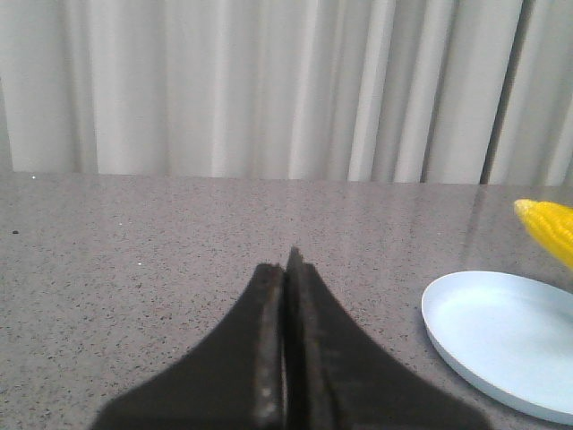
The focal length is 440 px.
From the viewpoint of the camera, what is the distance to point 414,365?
0.355 meters

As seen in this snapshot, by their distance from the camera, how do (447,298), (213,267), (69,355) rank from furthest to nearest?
(213,267)
(447,298)
(69,355)

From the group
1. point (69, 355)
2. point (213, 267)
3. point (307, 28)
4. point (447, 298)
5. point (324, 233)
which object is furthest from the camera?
point (307, 28)

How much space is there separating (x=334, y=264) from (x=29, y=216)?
38.6 cm

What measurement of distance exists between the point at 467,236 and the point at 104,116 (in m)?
0.559

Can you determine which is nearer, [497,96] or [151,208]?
[151,208]

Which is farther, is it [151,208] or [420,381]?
[151,208]

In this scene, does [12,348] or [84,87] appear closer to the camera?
[12,348]

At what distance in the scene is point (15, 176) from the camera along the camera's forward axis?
2.230ft

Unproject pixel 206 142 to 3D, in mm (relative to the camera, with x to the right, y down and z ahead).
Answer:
(-133, -86, 723)

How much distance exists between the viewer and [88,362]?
0.335 metres

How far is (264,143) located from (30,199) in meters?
0.353

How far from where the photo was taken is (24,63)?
64.1 cm

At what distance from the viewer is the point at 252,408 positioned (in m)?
0.055

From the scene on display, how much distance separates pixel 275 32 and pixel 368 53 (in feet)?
0.488

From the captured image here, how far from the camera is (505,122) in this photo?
2.531 feet

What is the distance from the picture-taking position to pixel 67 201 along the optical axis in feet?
1.995

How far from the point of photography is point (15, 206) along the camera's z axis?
0.578 meters

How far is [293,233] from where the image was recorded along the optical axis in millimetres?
564

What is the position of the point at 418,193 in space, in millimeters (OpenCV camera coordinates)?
(220, -2, 736)

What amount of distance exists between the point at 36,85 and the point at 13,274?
0.342m

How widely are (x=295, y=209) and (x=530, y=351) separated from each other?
1.133ft

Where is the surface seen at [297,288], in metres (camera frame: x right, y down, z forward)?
(0.002, 0.021, 0.098)
